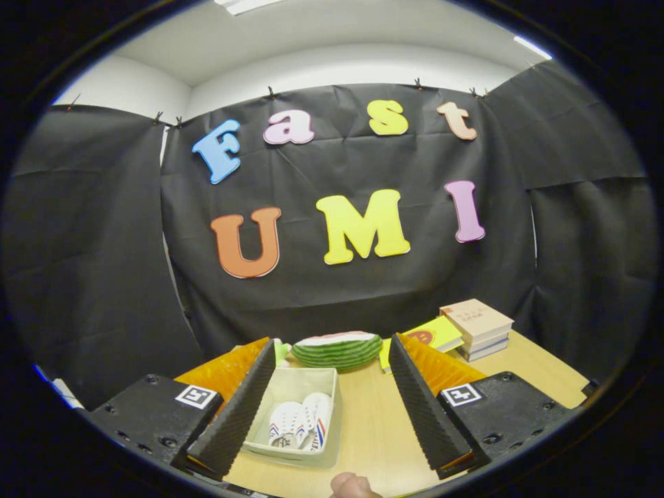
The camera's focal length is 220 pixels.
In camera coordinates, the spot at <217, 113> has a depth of 842 mm.
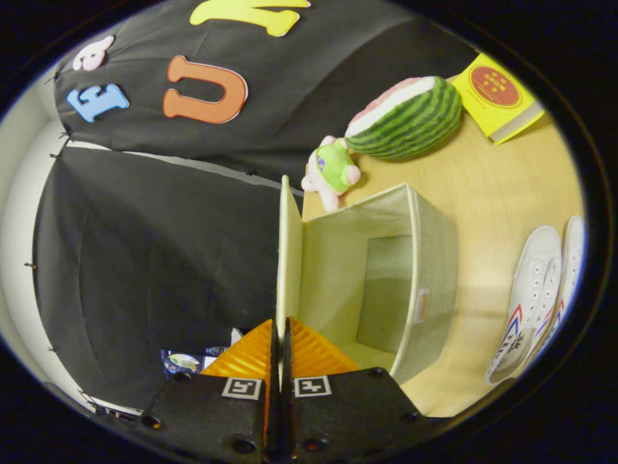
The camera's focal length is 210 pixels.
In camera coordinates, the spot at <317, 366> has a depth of 79 mm.
